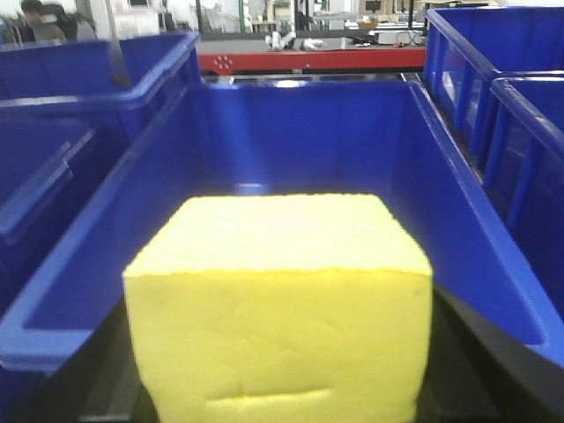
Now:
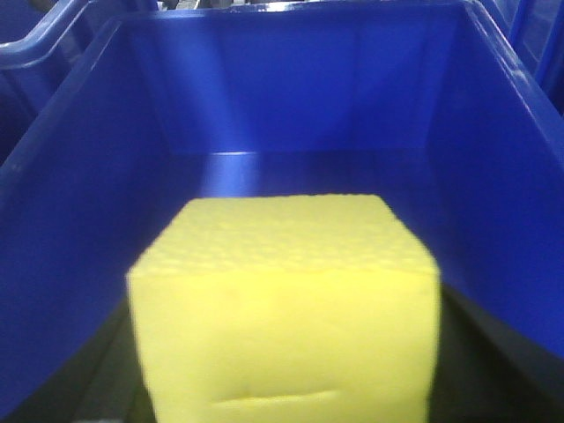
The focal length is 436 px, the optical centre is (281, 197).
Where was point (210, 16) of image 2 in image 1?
[244, 88]
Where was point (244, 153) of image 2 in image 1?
[259, 185]
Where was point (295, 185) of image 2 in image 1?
hidden
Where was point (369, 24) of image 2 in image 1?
[348, 97]
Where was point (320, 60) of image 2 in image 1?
[315, 119]
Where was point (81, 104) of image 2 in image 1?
[163, 133]
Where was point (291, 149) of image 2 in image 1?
[294, 183]
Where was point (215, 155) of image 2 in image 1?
[238, 185]
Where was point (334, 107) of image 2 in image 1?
[325, 152]
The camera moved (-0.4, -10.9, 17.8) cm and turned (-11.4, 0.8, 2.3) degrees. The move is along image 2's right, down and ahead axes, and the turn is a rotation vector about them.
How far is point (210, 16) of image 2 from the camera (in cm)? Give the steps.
In image 1: (244, 88)
Lens distortion: small
With the camera's turn undone = (244, 88) rotated by (11.4, -0.8, -2.3) degrees = (228, -9)
Shift in y = -9 - 16 = -25 px
Pixels from centre = -9 - 197 = -206 px
Depth = (focal length · move down - pixels from centre · move ahead) / shift = (436 · (-10.9) - (-206) · 17.8) / (-25) = (-4752.4 - (-3666.8)) / (-25) = -1085.6 / (-25) = 43.4 cm
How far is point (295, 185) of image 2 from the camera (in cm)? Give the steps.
In image 1: hidden, so can't triangulate
Depth by eye ≈ 48.8 cm
